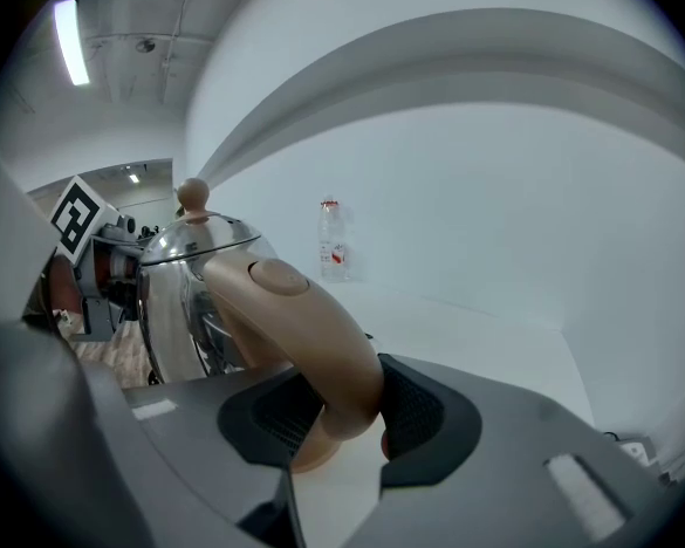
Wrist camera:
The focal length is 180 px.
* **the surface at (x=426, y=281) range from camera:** 47.1 centimeters
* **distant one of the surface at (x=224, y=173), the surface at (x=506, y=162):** The surface at (x=224, y=173)
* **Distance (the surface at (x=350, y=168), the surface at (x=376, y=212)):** 17.2 centimeters
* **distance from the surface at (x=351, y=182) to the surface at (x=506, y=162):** 42.9 centimeters
